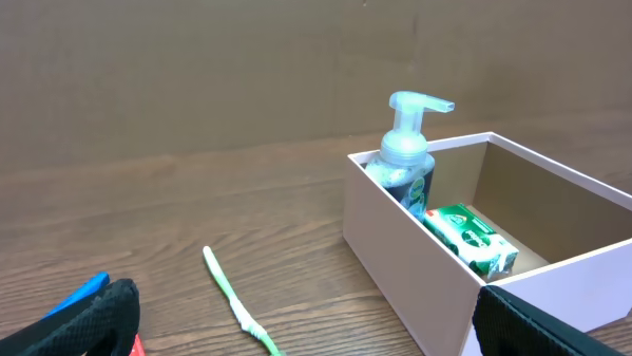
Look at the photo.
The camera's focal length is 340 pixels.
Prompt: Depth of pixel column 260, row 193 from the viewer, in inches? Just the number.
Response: 18.6

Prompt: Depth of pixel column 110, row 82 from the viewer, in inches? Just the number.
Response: 19.8

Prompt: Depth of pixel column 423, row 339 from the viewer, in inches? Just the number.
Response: 10.3

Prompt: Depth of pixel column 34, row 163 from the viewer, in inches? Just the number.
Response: 20.8

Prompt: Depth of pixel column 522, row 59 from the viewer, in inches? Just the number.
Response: 27.0

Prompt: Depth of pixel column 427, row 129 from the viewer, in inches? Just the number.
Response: 27.0

